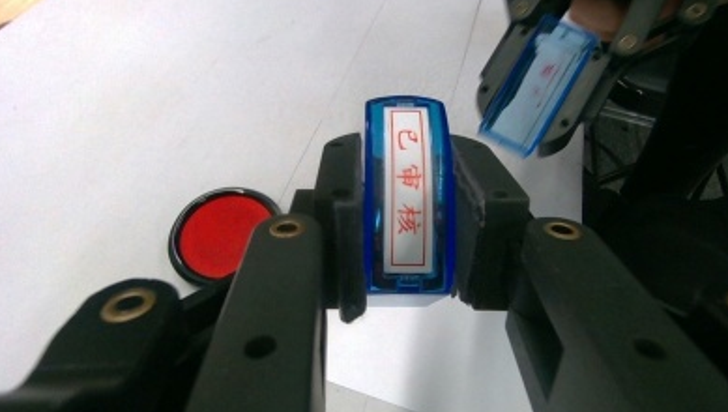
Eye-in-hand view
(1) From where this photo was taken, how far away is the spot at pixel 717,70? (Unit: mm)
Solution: Estimated at 303 millimetres.
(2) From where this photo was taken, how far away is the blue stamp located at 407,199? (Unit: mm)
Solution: Estimated at 100 millimetres.
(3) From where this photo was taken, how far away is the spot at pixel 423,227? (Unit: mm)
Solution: Estimated at 100 millimetres.
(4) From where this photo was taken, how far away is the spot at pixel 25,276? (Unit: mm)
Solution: Estimated at 239 millimetres.
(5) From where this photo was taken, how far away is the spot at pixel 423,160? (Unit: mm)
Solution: Estimated at 102 millimetres.
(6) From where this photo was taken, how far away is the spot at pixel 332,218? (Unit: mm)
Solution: Estimated at 86 millimetres.
